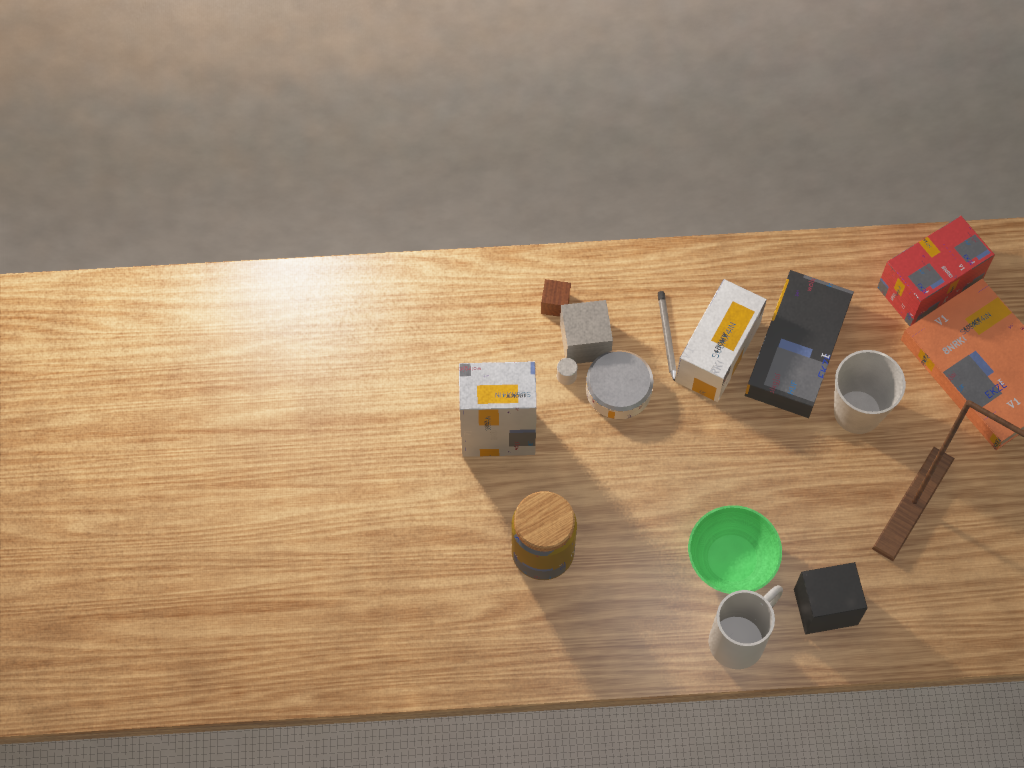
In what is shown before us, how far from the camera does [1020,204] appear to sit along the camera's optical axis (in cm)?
307.9

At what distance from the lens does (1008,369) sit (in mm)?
2458

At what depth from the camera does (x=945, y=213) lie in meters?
3.091

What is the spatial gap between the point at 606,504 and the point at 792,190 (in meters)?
0.796

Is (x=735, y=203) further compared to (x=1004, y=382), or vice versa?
(x=735, y=203)

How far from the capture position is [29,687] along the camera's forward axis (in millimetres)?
2318

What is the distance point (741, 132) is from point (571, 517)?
79.8 centimetres

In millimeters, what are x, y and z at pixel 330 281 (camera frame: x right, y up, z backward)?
(-239, 135, -2541)

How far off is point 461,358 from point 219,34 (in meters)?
0.528

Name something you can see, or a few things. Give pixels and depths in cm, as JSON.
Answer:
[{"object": "cube", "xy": [585, 330], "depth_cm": 244.8}, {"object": "can", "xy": [619, 384], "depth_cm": 244.3}]

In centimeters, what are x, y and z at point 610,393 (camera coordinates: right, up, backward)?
(12.4, -1.2, -243.8)

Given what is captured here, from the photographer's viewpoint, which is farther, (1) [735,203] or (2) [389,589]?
(1) [735,203]

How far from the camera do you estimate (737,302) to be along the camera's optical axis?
2.446 meters

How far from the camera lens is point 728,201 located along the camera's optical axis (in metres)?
3.009

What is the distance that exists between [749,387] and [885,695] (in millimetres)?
803

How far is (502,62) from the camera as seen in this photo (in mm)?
2615

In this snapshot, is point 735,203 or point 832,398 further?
point 735,203

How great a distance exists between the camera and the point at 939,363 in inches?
96.90
